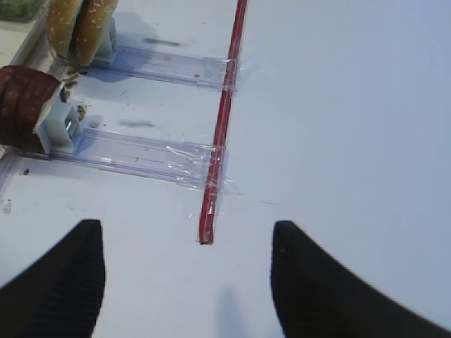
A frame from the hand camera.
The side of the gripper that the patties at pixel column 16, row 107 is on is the left.
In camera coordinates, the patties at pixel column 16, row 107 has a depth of 29.2 centimeters.
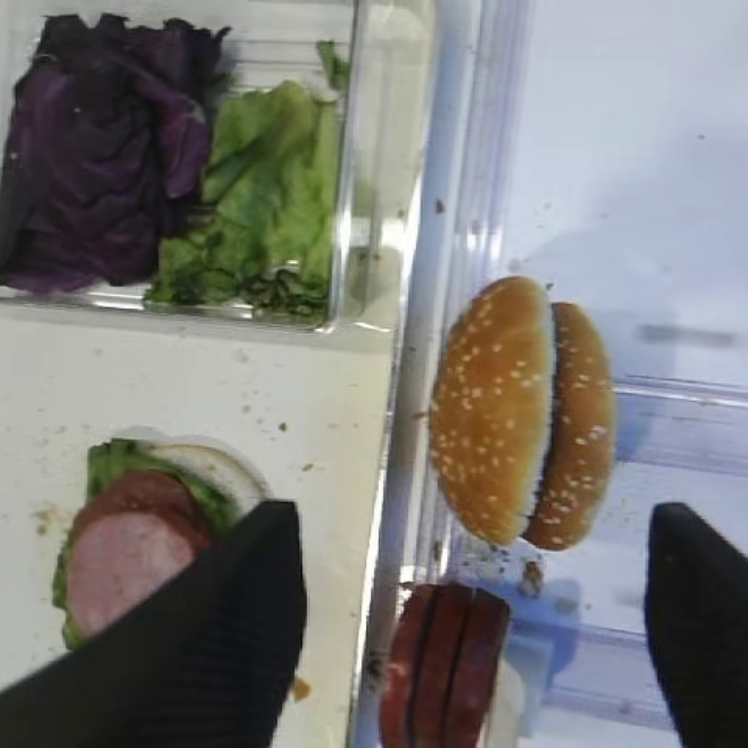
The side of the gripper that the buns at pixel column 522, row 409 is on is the right.
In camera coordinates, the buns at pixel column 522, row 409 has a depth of 23.0 centimeters.
